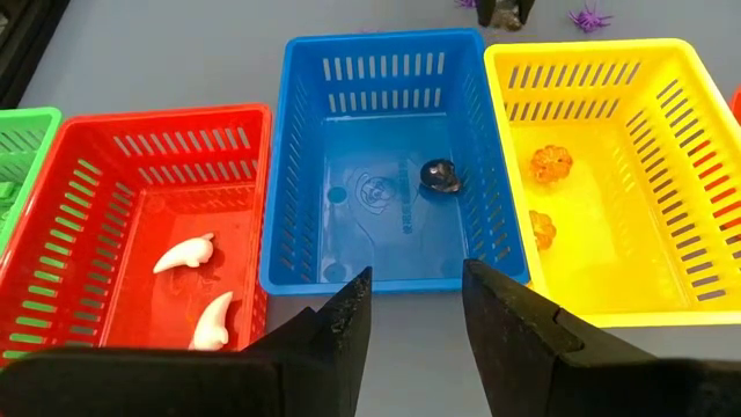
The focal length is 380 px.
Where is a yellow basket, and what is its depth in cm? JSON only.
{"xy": [614, 99], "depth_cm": 23.2}
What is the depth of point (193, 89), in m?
0.280
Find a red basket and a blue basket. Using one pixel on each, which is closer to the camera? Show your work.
Red basket: pixel (153, 175), depth ≈ 23.0 cm
Blue basket: pixel (384, 108), depth ≈ 25.5 cm
Compare the depths: 23.0 < 25.5
Answer: red basket
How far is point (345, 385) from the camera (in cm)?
6.7
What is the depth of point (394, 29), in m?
0.301
